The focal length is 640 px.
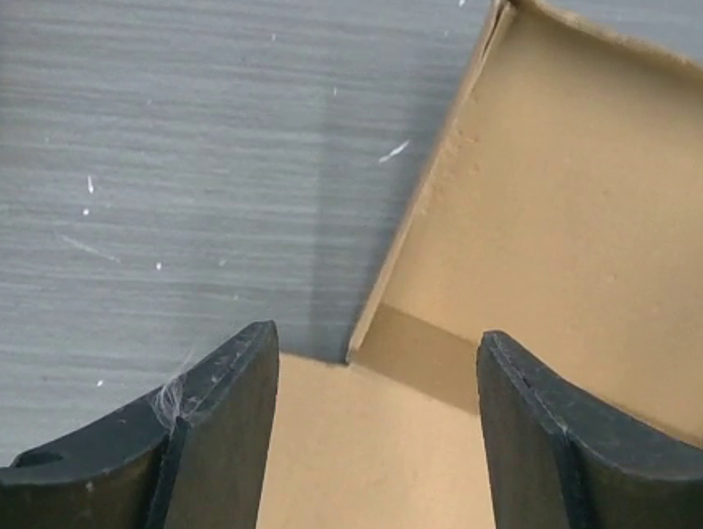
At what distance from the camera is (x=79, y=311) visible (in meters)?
0.37

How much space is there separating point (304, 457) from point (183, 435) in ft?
0.87

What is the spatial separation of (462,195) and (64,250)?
0.23 metres

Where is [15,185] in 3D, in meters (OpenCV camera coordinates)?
(-0.200, -0.047, 0.388)

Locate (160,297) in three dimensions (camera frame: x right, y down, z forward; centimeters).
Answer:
(-11.0, 1.9, 37.6)

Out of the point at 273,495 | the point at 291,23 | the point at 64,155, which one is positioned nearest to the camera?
the point at 273,495

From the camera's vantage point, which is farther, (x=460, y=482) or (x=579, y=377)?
(x=579, y=377)

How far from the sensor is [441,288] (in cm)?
37.4

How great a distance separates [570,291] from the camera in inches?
14.28

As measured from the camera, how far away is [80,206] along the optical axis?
0.39m

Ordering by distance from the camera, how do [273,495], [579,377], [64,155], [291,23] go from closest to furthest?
1. [273,495]
2. [579,377]
3. [64,155]
4. [291,23]

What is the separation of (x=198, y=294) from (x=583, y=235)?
0.734ft

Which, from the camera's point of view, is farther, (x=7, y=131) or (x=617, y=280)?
(x=7, y=131)

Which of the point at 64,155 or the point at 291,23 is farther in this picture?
the point at 291,23

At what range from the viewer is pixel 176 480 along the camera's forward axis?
0.08 meters

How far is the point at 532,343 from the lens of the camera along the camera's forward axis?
1.216 ft

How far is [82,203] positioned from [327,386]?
18.4 centimetres

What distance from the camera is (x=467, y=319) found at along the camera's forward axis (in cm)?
37.5

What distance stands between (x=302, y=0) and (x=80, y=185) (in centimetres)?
18.7

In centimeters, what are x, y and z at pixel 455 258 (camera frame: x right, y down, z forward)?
(6.1, -0.3, 37.0)

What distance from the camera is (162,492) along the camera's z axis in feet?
0.25

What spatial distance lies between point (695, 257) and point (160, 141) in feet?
1.06

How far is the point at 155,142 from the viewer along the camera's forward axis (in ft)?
1.31
